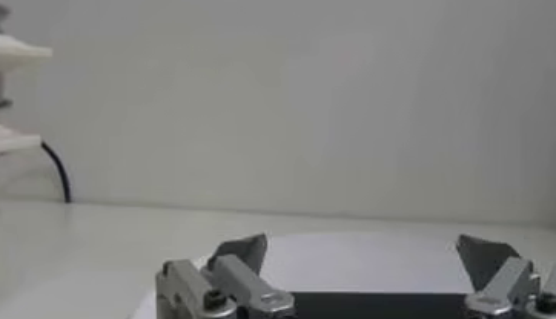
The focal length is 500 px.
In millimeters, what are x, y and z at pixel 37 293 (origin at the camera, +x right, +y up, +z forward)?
(-188, -105, 431)

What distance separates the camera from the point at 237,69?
65.6 centimetres

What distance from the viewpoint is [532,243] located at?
0.594m

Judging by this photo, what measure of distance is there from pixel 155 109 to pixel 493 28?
454 millimetres

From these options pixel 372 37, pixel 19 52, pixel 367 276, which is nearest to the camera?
pixel 19 52

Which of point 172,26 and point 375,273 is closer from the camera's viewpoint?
point 375,273

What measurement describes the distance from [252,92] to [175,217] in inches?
7.25

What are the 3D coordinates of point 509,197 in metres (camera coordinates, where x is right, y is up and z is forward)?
(0.317, -0.052, 0.659)

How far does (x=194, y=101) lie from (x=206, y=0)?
130 mm

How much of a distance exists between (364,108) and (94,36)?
35.9 centimetres

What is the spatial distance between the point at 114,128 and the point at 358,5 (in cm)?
35.5

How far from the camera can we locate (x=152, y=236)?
1.880 feet

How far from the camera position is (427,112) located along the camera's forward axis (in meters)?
0.646

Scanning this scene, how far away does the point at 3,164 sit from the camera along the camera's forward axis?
70.8cm

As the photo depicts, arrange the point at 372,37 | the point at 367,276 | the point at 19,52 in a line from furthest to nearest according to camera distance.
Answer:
the point at 372,37 → the point at 367,276 → the point at 19,52

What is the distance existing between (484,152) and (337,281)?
0.324 metres

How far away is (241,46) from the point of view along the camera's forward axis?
0.649 m

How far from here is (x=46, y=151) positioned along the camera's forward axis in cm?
69.0

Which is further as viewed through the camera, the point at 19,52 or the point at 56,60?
the point at 56,60

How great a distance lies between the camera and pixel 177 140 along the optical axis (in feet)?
2.231

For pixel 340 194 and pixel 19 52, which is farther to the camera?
pixel 340 194

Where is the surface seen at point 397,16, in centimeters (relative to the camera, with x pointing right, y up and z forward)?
(15.4, 18.5, 62.6)

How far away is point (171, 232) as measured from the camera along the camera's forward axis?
1.944 ft
